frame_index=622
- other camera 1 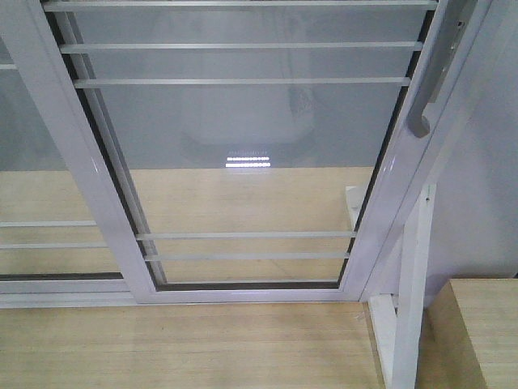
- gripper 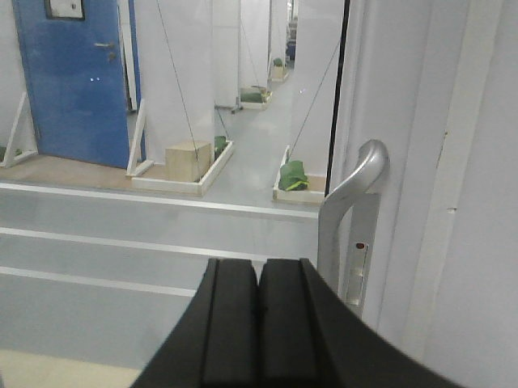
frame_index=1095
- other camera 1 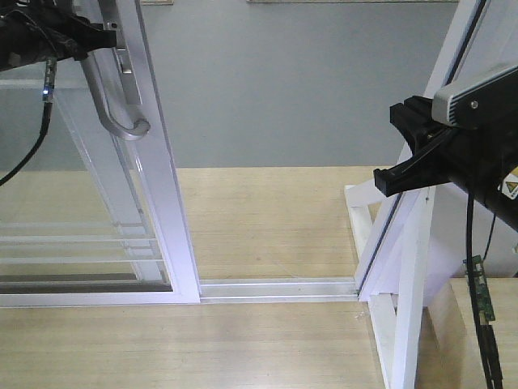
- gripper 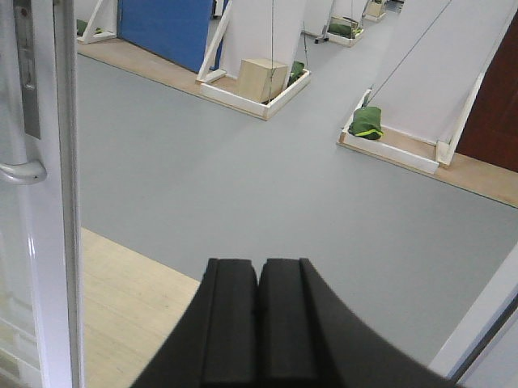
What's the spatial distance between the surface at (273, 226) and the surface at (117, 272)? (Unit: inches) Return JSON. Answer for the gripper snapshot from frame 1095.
{"estimate_in": 26.9}
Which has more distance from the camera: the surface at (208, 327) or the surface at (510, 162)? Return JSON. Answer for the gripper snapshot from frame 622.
{"estimate": "surface at (510, 162)"}
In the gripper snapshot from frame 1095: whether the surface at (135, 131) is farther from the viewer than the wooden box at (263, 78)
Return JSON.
{"estimate": false}
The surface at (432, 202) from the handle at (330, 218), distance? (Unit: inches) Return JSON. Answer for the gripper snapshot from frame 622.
{"estimate_in": 4.6}
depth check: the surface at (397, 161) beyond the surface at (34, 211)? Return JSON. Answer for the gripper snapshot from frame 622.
{"estimate": false}
